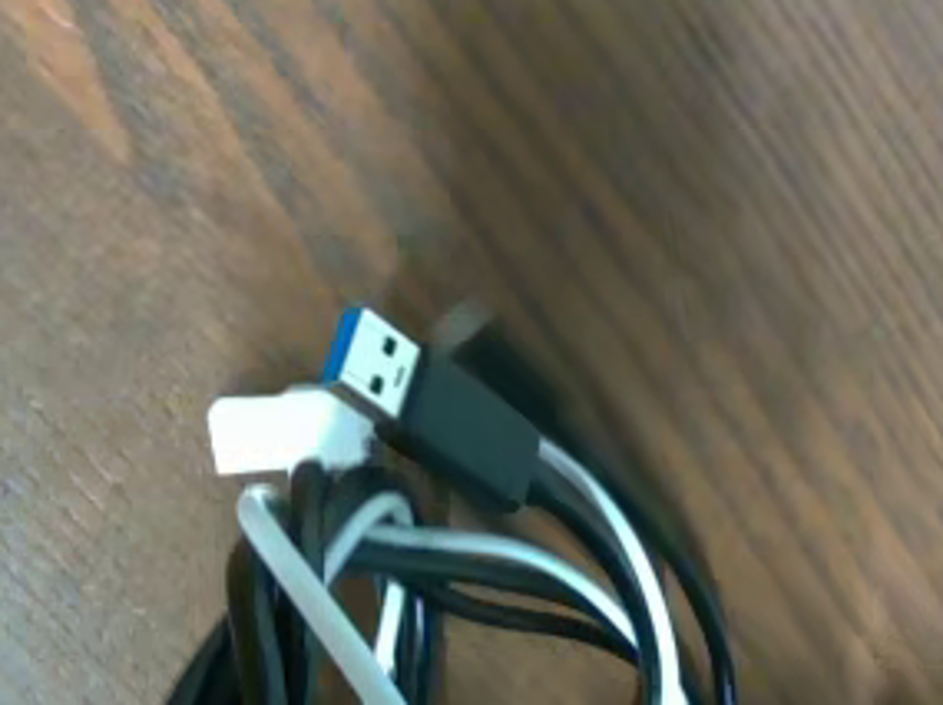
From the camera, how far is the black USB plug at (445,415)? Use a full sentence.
As far as I can tell, the black USB plug at (445,415) is 186 millimeters from the camera.
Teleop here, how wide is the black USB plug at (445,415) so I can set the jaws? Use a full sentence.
Measured across, the black USB plug at (445,415) comes to 18 millimeters.
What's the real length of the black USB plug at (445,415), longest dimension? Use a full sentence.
Along its longest axis, the black USB plug at (445,415) measures 43 millimeters.
